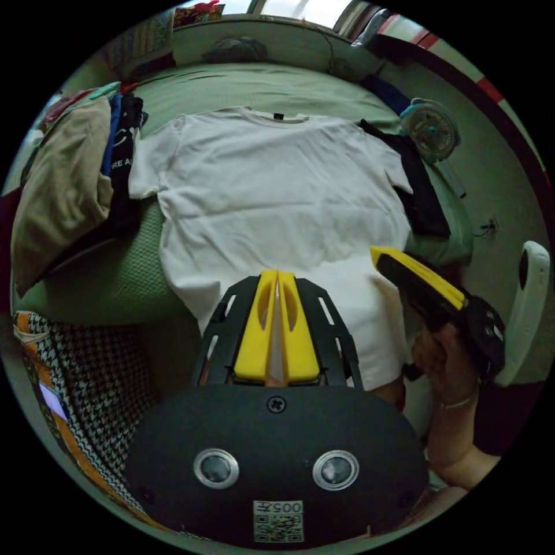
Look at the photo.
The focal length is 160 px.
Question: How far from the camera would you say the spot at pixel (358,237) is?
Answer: 26.6 cm

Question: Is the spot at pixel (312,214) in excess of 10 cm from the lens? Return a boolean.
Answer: True

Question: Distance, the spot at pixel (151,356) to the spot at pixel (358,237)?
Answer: 87.0 cm

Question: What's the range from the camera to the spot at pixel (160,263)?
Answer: 20.6 cm

